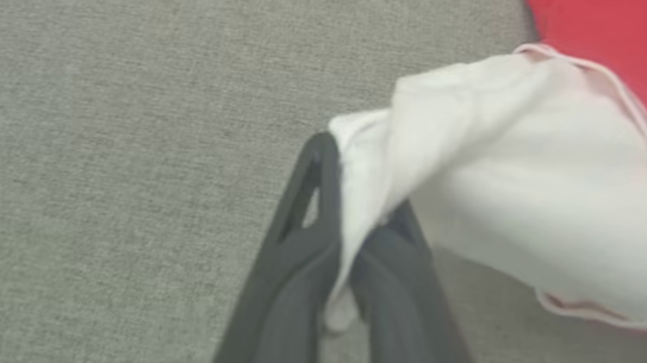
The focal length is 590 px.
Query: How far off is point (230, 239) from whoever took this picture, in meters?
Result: 0.212 meters
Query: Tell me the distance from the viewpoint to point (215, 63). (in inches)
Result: 9.8 inches
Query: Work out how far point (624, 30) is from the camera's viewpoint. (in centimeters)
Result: 27.9 centimeters
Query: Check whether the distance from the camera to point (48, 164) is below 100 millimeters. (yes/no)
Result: no
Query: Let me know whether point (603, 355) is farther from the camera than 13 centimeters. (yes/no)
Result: yes
